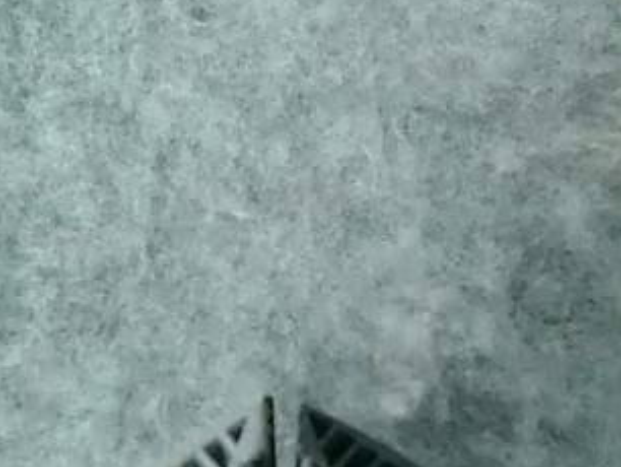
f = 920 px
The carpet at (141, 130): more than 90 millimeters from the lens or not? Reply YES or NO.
YES
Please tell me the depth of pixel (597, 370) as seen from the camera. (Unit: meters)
~0.145 meters
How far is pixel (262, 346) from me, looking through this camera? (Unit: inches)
~5.8 inches
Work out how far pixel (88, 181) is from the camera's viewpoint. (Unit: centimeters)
~16.3 centimeters
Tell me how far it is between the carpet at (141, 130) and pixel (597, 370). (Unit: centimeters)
~8.7 centimeters
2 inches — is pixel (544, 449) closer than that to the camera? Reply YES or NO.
NO
